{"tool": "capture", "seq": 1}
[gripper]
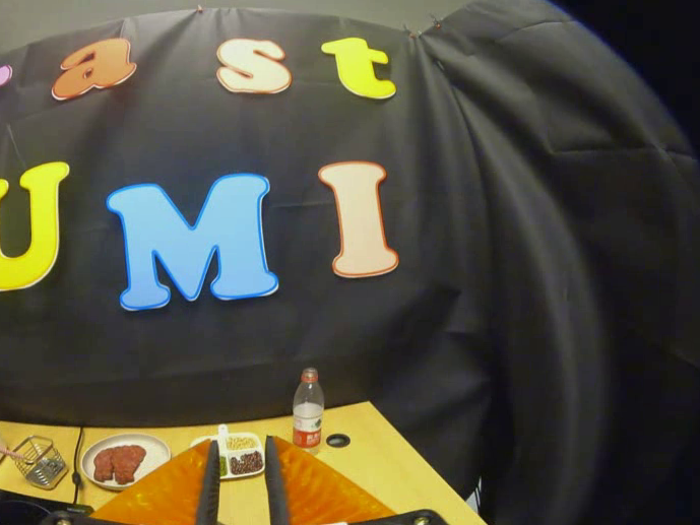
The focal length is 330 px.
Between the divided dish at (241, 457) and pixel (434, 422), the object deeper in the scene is pixel (434, 422).
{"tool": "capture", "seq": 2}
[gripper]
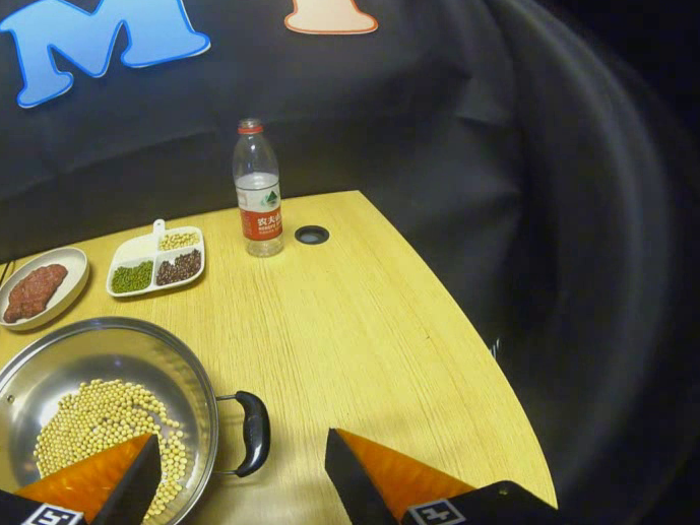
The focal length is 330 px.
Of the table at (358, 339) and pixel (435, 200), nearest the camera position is the table at (358, 339).
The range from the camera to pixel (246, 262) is 18.0 inches.
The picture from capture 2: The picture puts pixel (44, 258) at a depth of 16.0 inches.
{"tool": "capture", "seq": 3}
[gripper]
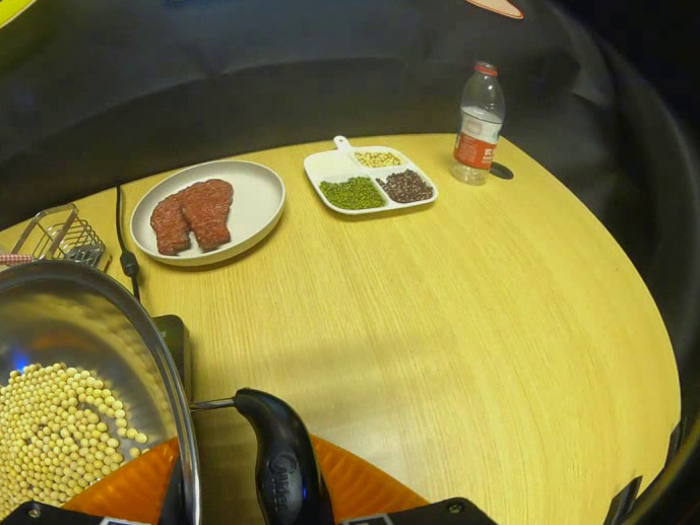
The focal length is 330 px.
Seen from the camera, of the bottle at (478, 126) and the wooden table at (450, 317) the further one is the bottle.
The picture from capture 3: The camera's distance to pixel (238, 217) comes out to 15.3 inches.
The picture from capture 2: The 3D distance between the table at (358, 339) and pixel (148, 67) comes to 21.5 inches.
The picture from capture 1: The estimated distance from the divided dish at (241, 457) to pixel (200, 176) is 26.4 inches.
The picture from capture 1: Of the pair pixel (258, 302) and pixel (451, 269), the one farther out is pixel (451, 269).
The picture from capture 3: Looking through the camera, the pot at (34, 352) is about 5.3 inches away.
